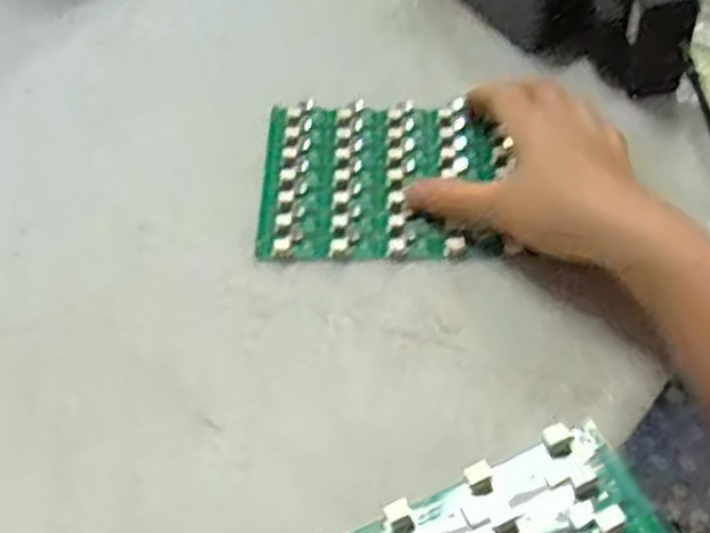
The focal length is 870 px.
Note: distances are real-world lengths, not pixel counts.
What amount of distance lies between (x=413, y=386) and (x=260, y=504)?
88 mm

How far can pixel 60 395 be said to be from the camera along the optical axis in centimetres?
41.8

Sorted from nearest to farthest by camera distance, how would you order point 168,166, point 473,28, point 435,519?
point 435,519, point 168,166, point 473,28

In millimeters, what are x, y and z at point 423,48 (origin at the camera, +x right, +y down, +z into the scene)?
(44, -140, 562)

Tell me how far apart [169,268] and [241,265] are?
0.039 m

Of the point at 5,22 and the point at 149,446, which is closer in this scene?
the point at 149,446

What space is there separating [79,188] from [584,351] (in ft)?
0.955

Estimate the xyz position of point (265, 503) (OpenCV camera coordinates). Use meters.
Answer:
(-0.038, 0.103, 0.379)

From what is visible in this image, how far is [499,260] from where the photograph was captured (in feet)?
1.468

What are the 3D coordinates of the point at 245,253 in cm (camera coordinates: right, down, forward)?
(-5.8, -0.7, 46.4)

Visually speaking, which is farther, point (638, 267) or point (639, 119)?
point (639, 119)

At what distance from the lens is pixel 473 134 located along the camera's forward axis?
19.86 inches

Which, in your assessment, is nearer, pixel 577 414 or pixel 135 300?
pixel 577 414

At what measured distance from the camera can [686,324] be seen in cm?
36.9

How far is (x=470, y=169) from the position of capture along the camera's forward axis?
0.487 metres

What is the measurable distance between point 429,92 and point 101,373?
25.3 cm

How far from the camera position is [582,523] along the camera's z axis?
11.07 inches

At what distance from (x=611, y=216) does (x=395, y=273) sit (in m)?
0.115

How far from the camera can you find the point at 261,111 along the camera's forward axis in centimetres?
52.7

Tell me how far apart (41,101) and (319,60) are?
17.5cm

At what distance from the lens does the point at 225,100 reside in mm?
535

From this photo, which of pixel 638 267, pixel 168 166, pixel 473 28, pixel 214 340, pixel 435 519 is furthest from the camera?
pixel 473 28

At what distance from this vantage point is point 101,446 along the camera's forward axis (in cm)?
40.2
